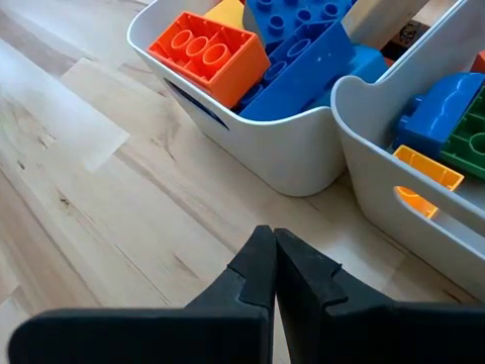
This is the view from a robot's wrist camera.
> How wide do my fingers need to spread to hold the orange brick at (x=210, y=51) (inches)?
1.3 in.
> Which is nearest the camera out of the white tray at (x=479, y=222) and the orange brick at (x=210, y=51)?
The white tray.
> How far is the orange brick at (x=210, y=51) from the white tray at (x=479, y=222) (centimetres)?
12.7 cm.
